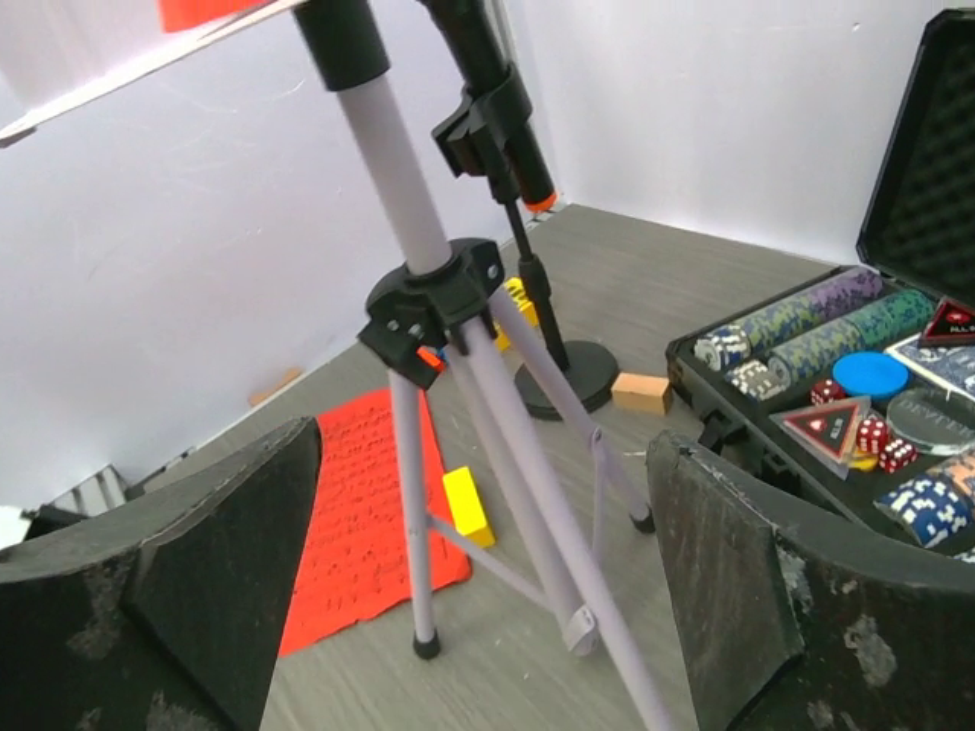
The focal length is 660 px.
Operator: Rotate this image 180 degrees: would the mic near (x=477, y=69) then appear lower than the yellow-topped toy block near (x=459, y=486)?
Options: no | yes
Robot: yes
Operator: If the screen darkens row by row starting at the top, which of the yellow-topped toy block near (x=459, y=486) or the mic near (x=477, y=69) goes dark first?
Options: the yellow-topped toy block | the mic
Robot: the mic
